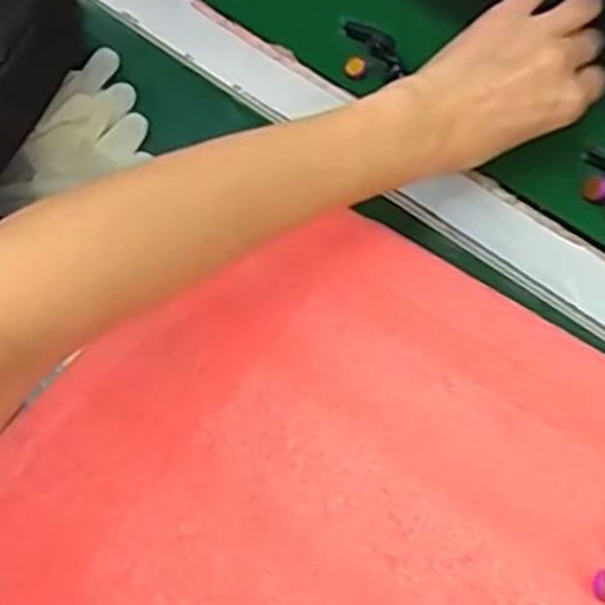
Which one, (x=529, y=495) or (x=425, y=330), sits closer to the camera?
(x=529, y=495)

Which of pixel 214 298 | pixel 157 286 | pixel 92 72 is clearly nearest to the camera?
pixel 157 286

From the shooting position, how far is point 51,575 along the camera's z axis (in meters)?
0.35

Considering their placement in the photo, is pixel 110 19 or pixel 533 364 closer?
pixel 533 364

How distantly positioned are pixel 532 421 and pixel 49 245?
8.43 inches

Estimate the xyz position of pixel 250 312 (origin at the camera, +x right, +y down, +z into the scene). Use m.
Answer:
(-0.025, 0.005, 0.394)

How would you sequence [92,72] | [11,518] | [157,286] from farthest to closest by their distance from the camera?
[92,72] → [11,518] → [157,286]

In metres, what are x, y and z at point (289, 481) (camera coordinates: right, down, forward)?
(-0.006, 0.076, 0.358)

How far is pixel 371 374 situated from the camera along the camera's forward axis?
377 millimetres

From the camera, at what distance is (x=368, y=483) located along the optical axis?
0.35 meters

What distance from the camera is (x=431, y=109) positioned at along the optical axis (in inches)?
14.42

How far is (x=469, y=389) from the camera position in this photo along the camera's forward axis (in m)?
0.37

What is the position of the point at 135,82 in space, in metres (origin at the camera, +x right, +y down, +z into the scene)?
(-0.098, -0.129, 0.472)

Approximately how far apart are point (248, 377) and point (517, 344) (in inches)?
4.86

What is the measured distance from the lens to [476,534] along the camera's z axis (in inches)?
13.47

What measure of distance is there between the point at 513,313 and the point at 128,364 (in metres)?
0.18

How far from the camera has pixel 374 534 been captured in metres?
0.34

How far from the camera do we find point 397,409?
0.37 meters

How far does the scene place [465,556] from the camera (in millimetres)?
339

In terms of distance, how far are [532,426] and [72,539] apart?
202 mm

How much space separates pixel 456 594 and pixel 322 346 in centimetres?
11.9

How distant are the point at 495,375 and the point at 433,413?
3.3 cm
